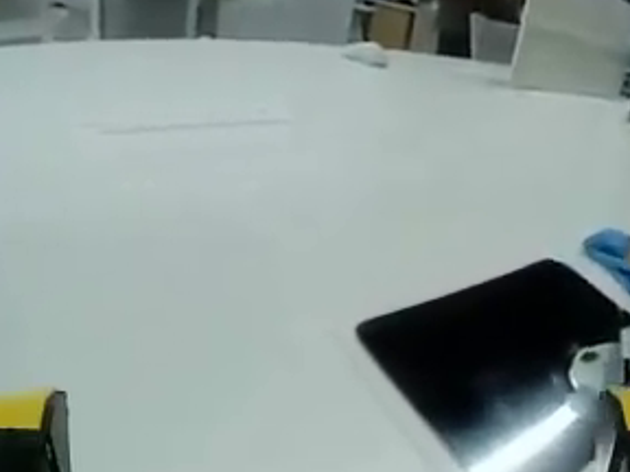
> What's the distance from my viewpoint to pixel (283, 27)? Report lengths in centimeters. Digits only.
186.7
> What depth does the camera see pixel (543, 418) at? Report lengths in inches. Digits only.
9.8
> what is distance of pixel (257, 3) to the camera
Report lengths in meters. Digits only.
1.810
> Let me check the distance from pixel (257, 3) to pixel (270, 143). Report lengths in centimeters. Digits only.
152.1
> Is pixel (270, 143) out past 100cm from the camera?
nope
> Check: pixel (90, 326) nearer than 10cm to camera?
nope
